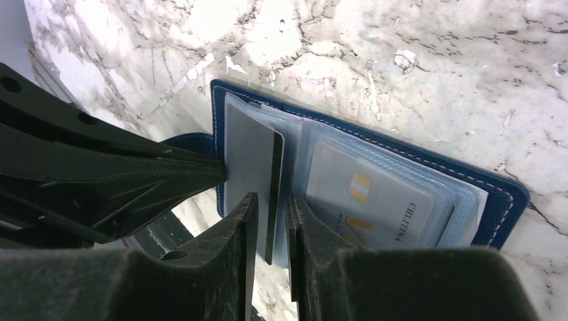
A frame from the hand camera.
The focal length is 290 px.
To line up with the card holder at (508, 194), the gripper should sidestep right.
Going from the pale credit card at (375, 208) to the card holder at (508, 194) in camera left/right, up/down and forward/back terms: 0.036 metres to the right, 0.008 metres up and 0.023 metres back.
